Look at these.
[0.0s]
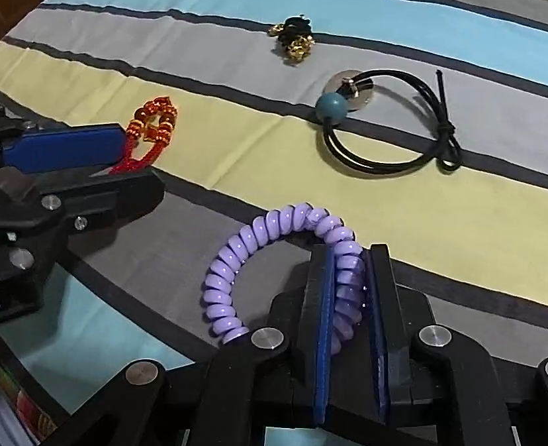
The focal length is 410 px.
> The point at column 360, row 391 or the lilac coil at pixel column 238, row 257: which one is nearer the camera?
The point at column 360, row 391
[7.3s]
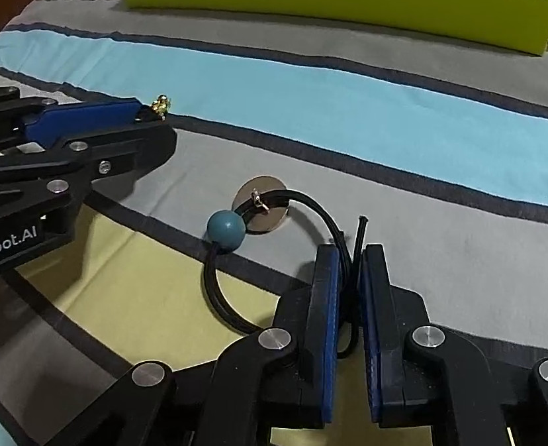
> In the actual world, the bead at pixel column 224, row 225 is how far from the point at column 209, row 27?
14.2cm
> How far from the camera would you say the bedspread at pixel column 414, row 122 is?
15.2cm
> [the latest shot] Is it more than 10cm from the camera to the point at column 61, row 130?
Yes
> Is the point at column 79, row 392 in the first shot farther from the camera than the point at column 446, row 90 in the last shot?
No
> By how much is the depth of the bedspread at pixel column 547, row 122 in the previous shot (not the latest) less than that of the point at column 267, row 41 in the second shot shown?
6.2cm
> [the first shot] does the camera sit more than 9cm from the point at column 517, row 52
Yes
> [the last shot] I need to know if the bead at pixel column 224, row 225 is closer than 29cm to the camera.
Yes
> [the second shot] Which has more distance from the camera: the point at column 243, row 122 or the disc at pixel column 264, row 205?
The point at column 243, row 122
